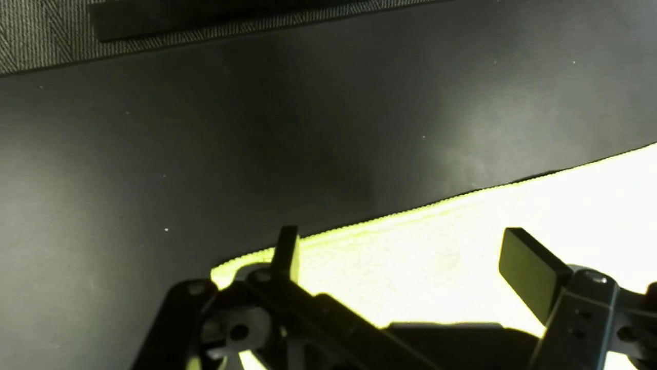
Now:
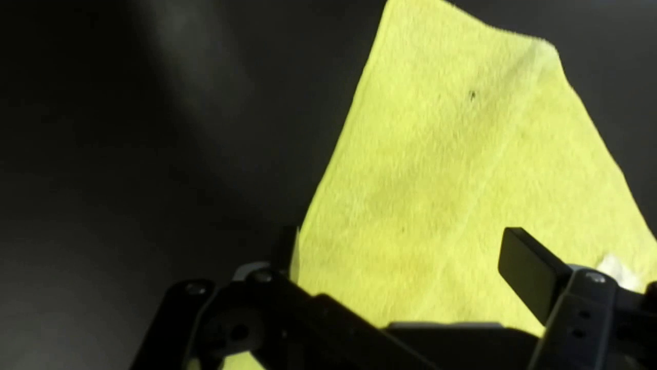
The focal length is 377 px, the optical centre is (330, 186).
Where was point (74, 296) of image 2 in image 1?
out of view
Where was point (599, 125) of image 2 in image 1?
out of view
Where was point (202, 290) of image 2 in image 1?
on the gripper
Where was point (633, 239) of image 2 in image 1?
out of view
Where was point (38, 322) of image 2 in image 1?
out of view
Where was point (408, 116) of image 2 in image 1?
hidden
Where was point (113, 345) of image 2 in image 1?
out of view
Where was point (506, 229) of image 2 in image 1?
on the gripper
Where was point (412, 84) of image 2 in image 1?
hidden
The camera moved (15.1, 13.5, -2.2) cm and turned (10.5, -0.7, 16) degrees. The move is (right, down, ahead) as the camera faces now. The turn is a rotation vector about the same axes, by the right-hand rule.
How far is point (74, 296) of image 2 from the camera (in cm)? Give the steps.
Same point in image 1: out of view, so can't triangulate
Depth by eye ~ 22.2 cm
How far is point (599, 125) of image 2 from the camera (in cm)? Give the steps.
Same point in image 1: out of view, so can't triangulate
Depth by eye ~ 28.9 cm
